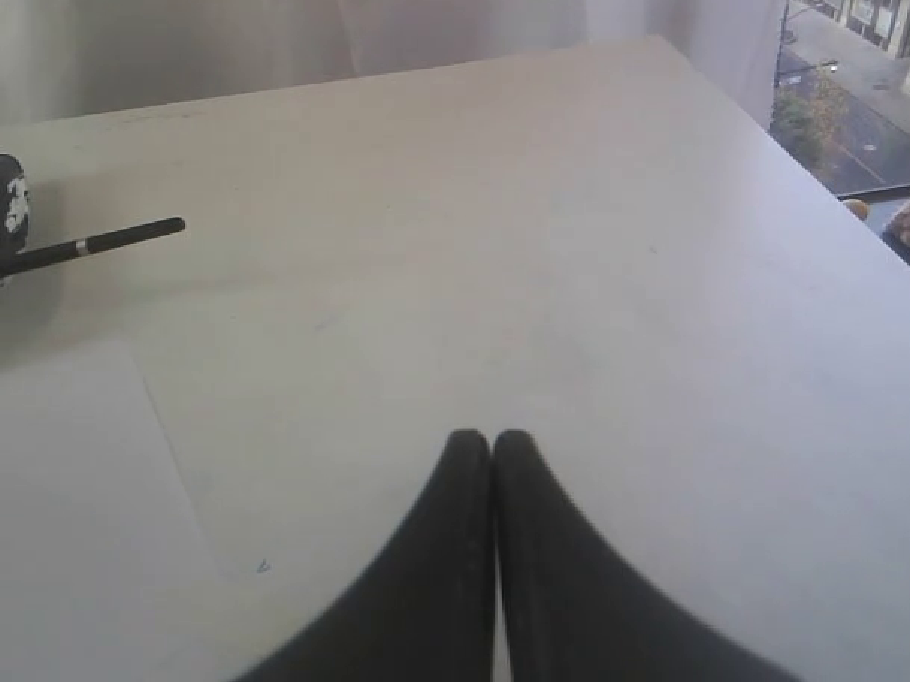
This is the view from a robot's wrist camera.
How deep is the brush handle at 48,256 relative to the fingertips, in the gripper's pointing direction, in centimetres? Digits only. 29.2
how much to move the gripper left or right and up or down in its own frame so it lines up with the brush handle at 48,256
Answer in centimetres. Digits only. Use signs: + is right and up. (-23.4, -5.2)
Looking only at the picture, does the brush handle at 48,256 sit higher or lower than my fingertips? higher
